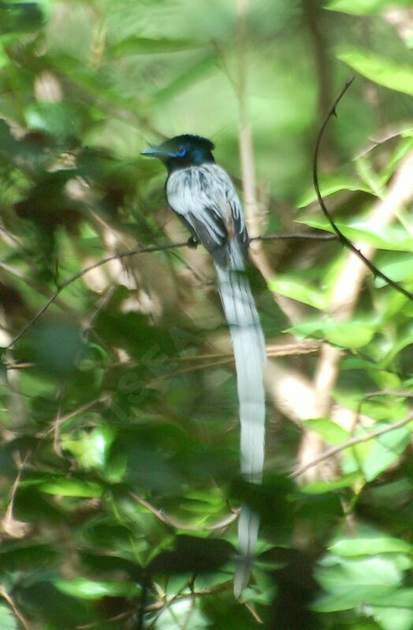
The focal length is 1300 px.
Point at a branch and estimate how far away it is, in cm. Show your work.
Position in the image: (148, 250)
Endpoints: (6, 347), (333, 236)
Apparent size = sqrt((333 - 6)^2 + (347 - 236)^2) = 345 px
Real size: about 26.8 cm
Depth = focal length * real size / apparent size = 1300 * 26.8 / 345 = 101.0 cm
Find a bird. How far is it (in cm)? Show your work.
Position in the image: (230, 260)
Endpoints: (195, 137), (239, 597)
Apparent size = sqrt((239 - 195)^2 + (597 - 137)^2) = 462 px
Real size: about 46.6 cm
Depth = focal length * real size / apparent size = 1300 * 46.6 / 462 = 131.1 cm
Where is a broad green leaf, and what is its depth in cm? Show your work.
Position in the image: (336, 332)
Endpoints: (288, 328), (373, 335)
Apparent size = sqrt((373 - 288)^2 + (335 - 328)^2) = 85 px
Real size: about 7.7 cm
Depth = focal length * real size / apparent size = 1300 * 7.7 / 85 = 117.8 cm
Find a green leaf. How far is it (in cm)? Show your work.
Position in the image: (150, 46)
Endpoints: (110, 48), (201, 43)
Apparent size = sqrt((201 - 110)^2 + (48 - 43)^2) = 91 px
Real size: about 8.8 cm
Depth = focal length * real size / apparent size = 1300 * 8.8 / 91 = 125.7 cm
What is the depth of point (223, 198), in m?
1.591
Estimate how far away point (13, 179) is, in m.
0.826
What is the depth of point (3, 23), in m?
0.877
